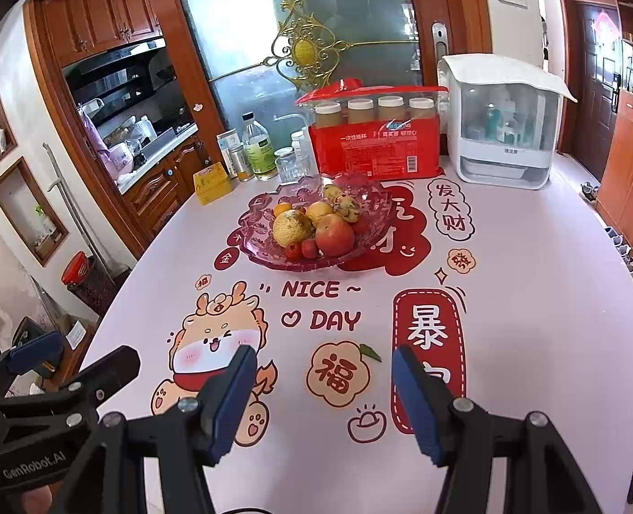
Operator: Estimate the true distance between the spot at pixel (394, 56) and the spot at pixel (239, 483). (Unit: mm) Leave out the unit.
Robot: 875
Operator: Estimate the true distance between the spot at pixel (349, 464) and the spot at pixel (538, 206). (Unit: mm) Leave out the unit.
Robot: 603
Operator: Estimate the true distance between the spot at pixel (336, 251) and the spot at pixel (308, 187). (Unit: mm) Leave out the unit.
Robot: 185
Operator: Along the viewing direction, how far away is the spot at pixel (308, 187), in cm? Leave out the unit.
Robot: 55.1
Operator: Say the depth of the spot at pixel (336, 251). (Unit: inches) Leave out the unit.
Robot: 16.9
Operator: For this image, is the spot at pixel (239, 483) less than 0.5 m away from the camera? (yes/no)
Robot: Yes.
